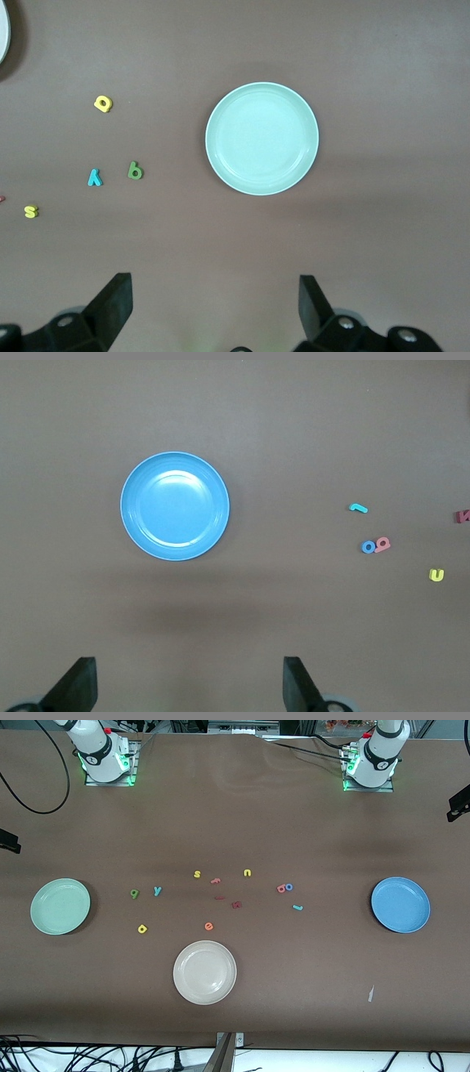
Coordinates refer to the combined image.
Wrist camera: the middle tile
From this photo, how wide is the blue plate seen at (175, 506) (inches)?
7.8 inches.
